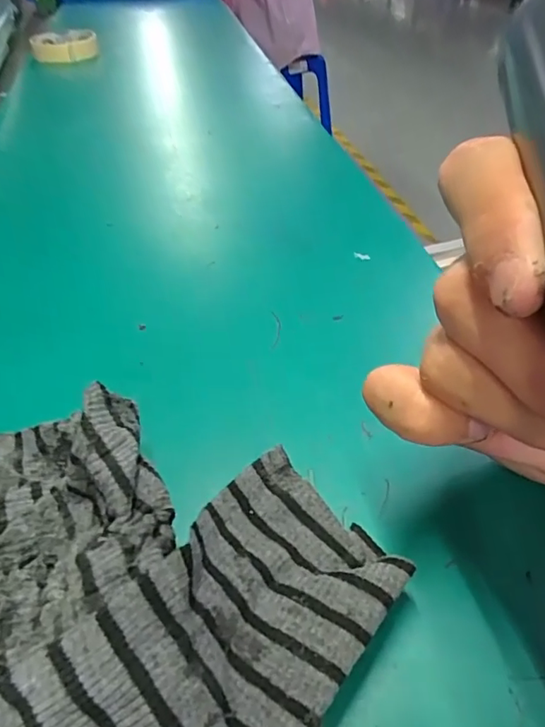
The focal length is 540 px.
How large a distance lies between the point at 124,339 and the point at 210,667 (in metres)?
0.846

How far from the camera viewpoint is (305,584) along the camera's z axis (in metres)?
0.145

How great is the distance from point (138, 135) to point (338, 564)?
0.813 meters

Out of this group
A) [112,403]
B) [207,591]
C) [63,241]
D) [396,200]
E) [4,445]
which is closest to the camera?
[207,591]

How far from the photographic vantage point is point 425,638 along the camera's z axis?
6.02 inches

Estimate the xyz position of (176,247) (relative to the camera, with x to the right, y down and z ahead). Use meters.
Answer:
(-0.161, -0.194, 0.900)

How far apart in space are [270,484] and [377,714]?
65 millimetres

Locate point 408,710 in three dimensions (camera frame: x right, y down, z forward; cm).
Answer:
(3.5, 9.0, 14.0)

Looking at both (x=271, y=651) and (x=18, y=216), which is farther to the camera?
(x=18, y=216)

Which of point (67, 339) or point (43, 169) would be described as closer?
point (43, 169)

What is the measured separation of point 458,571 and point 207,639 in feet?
0.269

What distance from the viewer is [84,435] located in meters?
0.156

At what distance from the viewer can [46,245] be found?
0.825 m

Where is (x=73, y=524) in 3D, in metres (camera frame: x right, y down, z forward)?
(-0.061, 0.049, 0.165)

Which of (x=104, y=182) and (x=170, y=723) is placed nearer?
(x=170, y=723)

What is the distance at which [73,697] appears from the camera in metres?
0.112

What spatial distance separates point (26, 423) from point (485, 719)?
82.7cm

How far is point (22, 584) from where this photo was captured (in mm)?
153

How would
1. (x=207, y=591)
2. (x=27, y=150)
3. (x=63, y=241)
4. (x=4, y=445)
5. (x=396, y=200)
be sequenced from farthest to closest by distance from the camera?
1. (x=396, y=200)
2. (x=63, y=241)
3. (x=27, y=150)
4. (x=4, y=445)
5. (x=207, y=591)

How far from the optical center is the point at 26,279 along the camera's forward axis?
0.813 metres

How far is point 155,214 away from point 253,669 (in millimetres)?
834

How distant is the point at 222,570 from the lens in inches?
5.50

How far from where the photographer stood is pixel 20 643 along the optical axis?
0.433 ft
